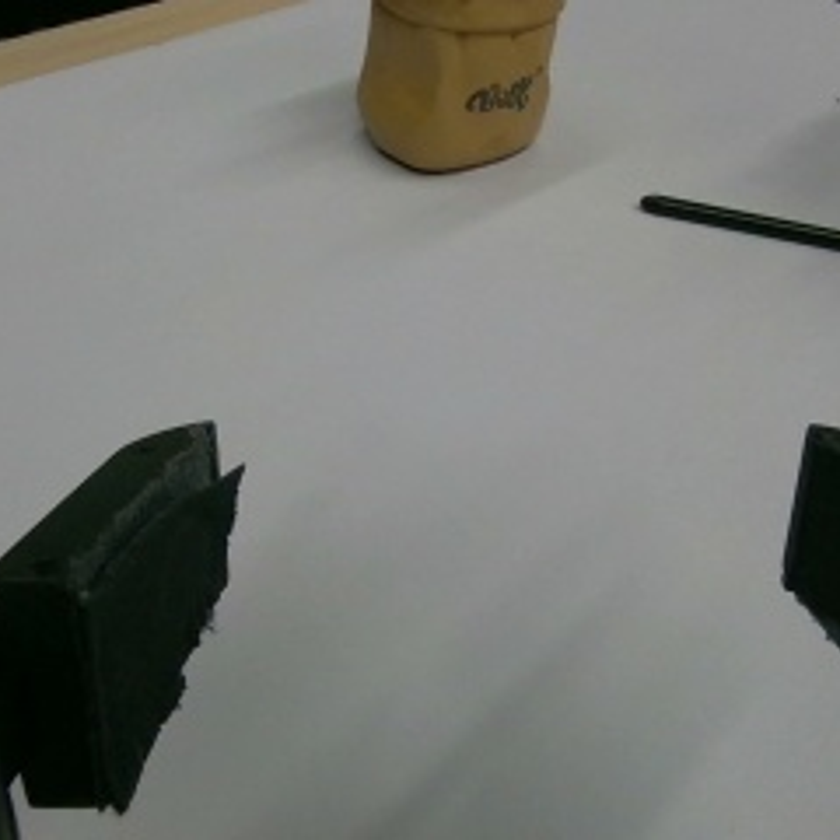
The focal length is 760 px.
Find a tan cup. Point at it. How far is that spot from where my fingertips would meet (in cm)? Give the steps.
Where the fingertips would meet: pixel (505, 471), depth ≈ 11.4 cm
Tan cup: pixel (453, 78), depth ≈ 29.6 cm
Ahead = object depth - fingertip depth = 29.6 - 11.4 = 18.2 cm
Right of the fingertips ≈ -0.5 cm
Down from the fingertips ≈ -14.1 cm
Distance = √(ahead² + right² + down²) = √(18.2² + (-0.5)² + (-14.1)²) = 23.0 cm
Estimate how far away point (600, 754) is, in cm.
17.5
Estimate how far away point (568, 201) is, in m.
0.32
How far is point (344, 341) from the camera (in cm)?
25.7
